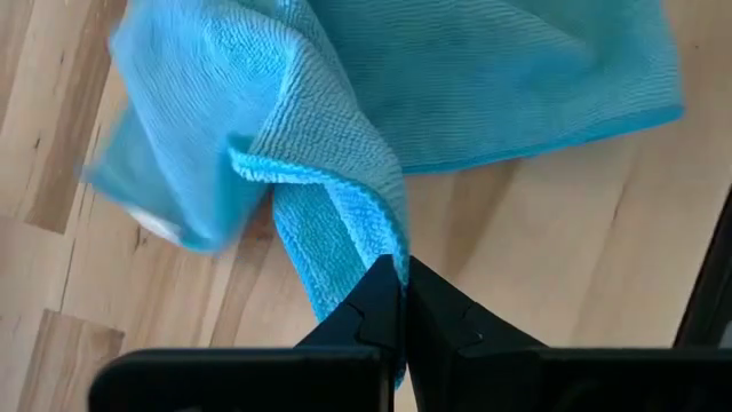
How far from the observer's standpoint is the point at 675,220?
180 millimetres

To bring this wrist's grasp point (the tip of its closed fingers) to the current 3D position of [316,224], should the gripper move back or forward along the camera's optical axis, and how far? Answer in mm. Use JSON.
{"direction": "forward", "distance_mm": 46}

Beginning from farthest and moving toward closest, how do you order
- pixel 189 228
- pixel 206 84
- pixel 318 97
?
pixel 189 228
pixel 206 84
pixel 318 97

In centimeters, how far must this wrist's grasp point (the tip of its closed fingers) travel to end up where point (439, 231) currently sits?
7.6

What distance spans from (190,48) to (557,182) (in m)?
0.175

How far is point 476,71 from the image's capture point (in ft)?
0.542

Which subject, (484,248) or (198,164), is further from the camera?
(484,248)

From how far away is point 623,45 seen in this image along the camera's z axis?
0.164 m

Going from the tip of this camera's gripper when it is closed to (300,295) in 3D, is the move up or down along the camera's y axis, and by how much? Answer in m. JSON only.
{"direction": "down", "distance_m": 0.024}

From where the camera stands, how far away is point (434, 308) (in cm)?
7.2

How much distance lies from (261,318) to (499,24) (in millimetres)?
175

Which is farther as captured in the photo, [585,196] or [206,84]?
[585,196]

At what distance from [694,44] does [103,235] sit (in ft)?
0.991

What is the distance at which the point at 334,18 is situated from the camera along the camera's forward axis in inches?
6.50

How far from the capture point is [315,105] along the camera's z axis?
11.5 cm

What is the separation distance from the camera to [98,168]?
0.584 ft

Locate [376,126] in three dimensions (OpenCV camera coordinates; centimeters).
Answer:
(0.4, -3.8, 16.9)

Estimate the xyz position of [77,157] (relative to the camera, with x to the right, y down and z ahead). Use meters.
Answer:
(-0.143, -0.026, 0.180)

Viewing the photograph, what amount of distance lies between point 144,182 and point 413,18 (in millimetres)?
144

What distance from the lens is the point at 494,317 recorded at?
6.9 centimetres

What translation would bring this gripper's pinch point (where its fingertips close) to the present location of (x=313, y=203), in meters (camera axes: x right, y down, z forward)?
(-0.033, -0.022, 0.047)

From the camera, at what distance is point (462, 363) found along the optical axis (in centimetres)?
5.6

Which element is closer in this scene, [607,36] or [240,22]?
[240,22]

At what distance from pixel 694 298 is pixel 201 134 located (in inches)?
9.71

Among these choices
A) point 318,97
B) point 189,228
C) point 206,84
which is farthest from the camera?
point 189,228

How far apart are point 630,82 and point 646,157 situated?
40mm

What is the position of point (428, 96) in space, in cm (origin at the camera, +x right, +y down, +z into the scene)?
(2.7, -5.1, 16.8)
